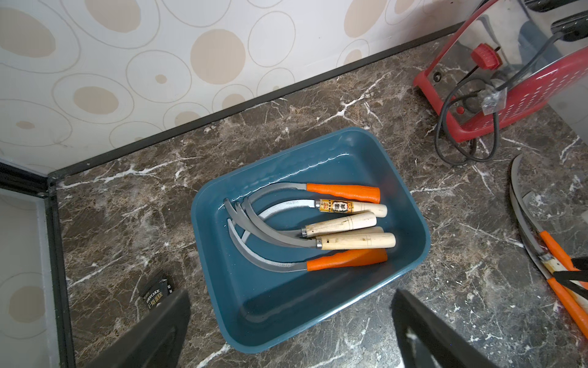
Only counting the approach direction, the sickles seen at x=318, y=229 is forward of the fingertip plane by 23.0 centimetres.
Only counting the approach direction, the small dark packet seen at x=156, y=293 is forward of the fingertip plane by 16.3 centimetres.
The off-center distance of the sickles seen at x=318, y=229 from the gripper centerline is 4.7 centimetres right.
